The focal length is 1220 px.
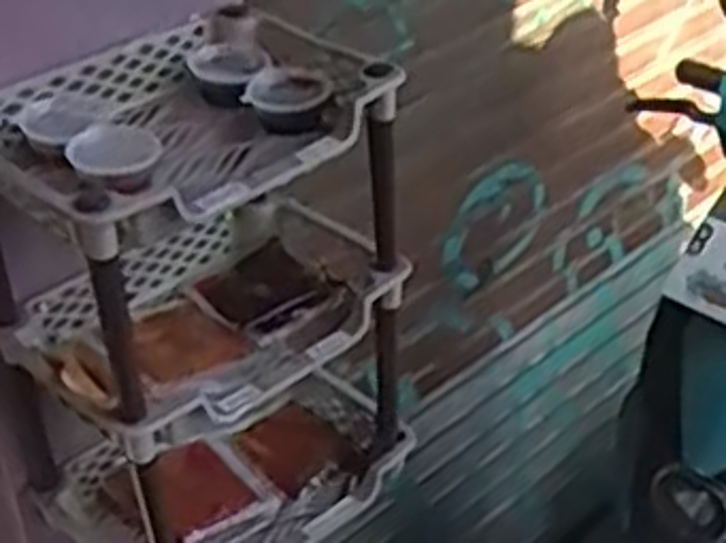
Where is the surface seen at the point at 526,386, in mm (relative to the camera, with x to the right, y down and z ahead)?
(243, 170, 1793)

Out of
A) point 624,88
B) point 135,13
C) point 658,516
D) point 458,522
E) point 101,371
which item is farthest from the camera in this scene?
point 458,522

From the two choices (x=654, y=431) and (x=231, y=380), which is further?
(x=654, y=431)

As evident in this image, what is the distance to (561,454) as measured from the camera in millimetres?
1917

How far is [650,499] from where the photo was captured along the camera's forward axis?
1258 mm

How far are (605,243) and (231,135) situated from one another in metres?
1.035

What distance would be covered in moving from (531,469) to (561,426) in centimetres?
8.5

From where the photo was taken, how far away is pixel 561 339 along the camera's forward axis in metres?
1.788

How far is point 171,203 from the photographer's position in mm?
681

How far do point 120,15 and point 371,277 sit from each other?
260 millimetres

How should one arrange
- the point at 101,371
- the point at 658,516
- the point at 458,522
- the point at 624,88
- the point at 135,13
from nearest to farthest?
1. the point at 101,371
2. the point at 135,13
3. the point at 658,516
4. the point at 624,88
5. the point at 458,522

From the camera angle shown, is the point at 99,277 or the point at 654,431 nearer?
the point at 99,277

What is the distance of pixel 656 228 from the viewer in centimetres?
184.2

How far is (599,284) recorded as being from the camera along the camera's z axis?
1801 millimetres

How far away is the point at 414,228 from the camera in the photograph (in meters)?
1.479

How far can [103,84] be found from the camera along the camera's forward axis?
815 mm

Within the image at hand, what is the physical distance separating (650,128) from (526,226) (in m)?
0.281

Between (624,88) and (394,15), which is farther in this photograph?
(624,88)

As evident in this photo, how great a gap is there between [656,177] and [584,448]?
45.4cm

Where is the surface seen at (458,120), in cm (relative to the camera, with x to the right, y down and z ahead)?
(11.6, -18.3, 148.2)

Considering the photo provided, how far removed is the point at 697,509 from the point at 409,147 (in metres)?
0.537

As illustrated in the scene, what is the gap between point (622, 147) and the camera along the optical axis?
1680mm

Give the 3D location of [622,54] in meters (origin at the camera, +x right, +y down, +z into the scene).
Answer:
(0.342, -0.285, 1.600)
